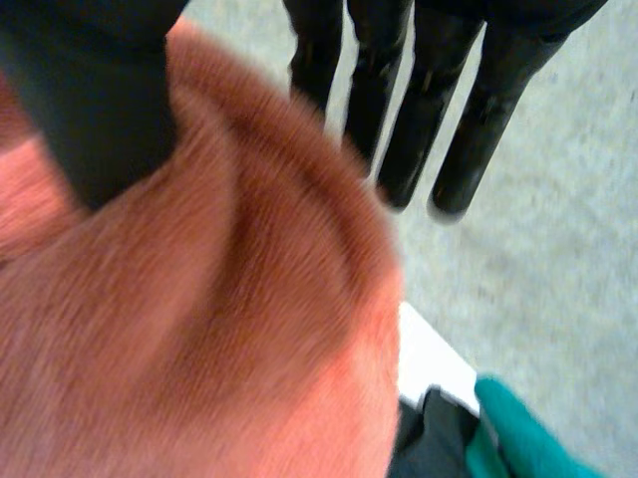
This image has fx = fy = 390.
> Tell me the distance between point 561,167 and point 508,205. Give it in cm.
8.9 cm
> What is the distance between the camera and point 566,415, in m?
0.614 m or so.
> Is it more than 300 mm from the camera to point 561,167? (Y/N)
Y
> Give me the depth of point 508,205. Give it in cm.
The depth is 61.0 cm.
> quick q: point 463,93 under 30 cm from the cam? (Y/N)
N
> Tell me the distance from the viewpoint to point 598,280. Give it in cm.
Depth: 57.5 cm.
